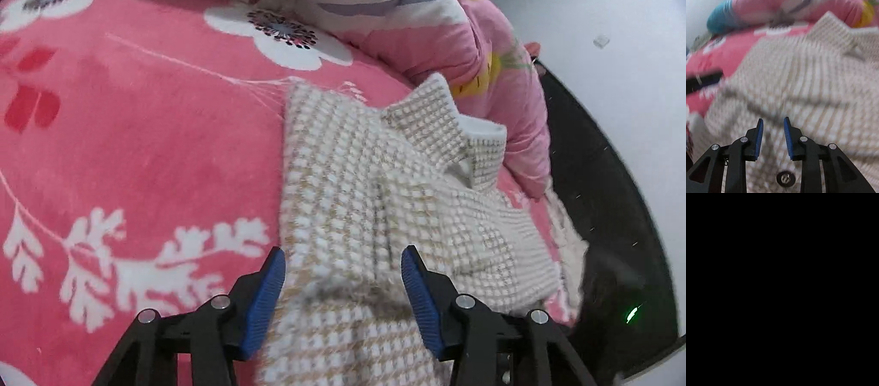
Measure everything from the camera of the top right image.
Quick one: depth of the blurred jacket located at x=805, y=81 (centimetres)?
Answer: About 14.4 centimetres.
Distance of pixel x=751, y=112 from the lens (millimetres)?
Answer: Maybe 137 millimetres.
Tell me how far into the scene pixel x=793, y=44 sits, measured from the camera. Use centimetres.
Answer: Approximately 21.0 centimetres.
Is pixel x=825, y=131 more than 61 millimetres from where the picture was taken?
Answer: yes
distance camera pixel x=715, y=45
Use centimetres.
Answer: That's 41.6 centimetres.
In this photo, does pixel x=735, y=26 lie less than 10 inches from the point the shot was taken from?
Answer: no
